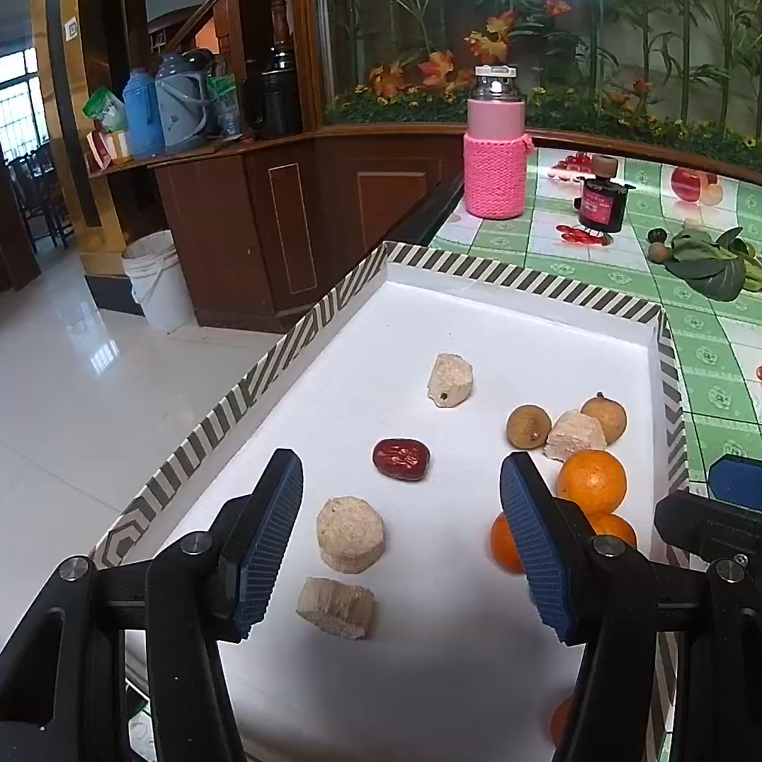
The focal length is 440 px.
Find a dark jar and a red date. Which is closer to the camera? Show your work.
Dark jar: at (602, 196), depth ≈ 45.3 cm
Red date: at (400, 458), depth ≈ 20.6 cm
Comparison: 20.6 < 45.3
Answer: red date
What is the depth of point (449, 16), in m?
1.02
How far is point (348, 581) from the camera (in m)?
0.17
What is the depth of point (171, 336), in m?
1.67
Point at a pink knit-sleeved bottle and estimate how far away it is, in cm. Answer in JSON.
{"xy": [494, 154], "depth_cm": 45.2}
